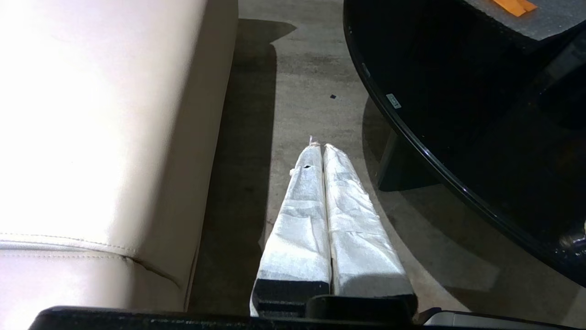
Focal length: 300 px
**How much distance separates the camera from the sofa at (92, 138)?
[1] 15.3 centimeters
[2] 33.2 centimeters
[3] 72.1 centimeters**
2

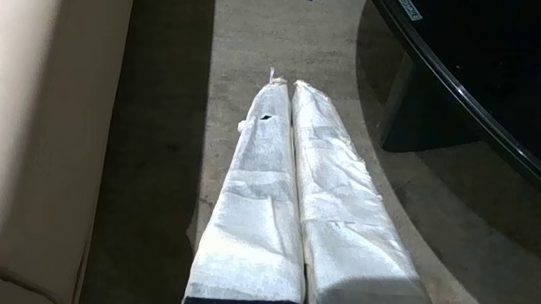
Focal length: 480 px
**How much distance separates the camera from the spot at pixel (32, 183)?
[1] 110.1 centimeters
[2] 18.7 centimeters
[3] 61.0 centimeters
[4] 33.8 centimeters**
4

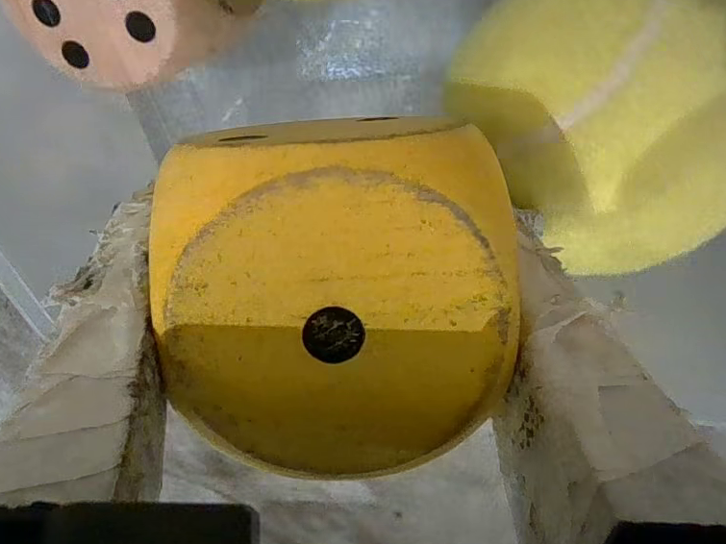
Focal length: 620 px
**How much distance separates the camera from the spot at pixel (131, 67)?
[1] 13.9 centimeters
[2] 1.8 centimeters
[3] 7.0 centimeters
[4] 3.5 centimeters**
1

